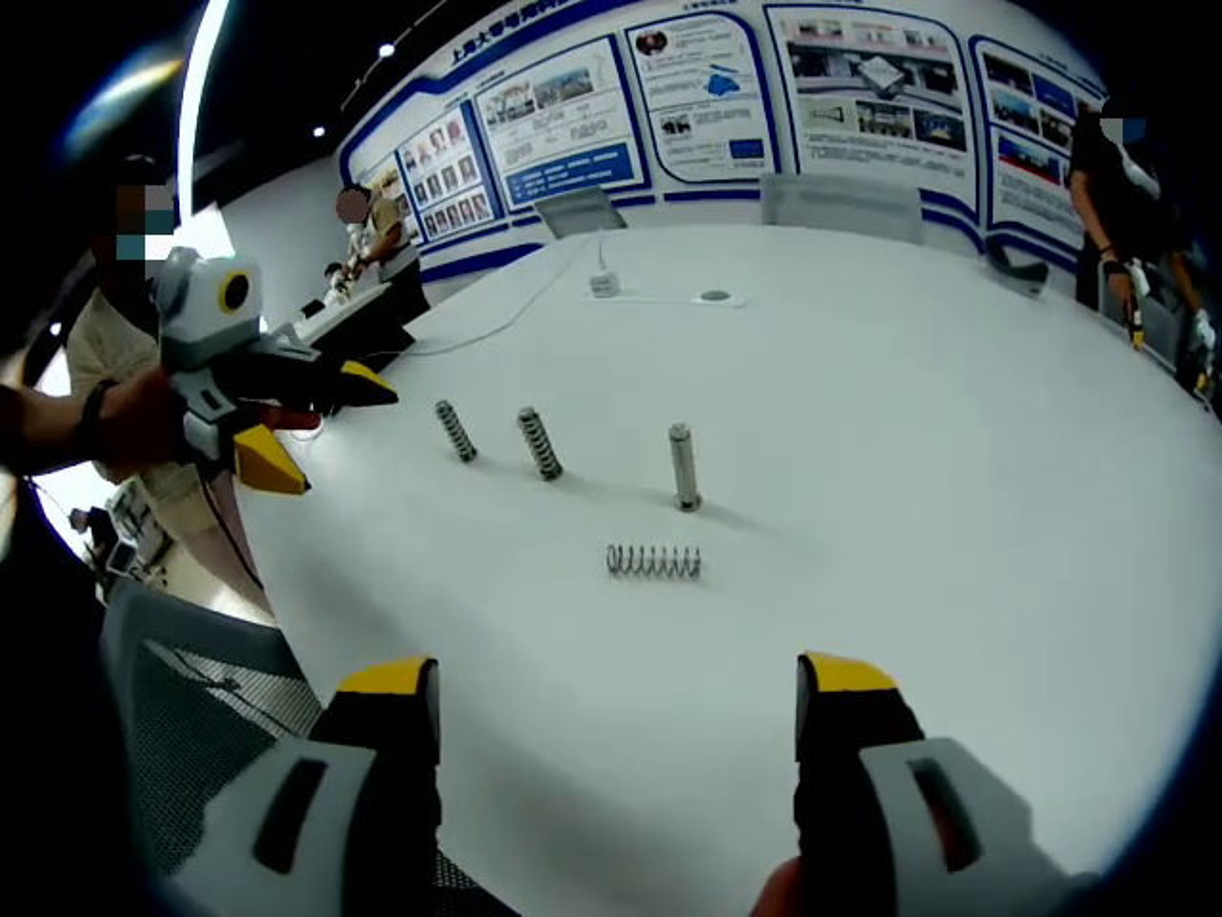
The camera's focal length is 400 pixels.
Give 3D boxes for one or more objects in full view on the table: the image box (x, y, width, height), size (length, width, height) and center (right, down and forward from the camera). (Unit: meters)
- metal pin: [668, 424, 35, 88]; [0.013, 0.008, 0.057]; [0.043, 0.008, 0.227] m

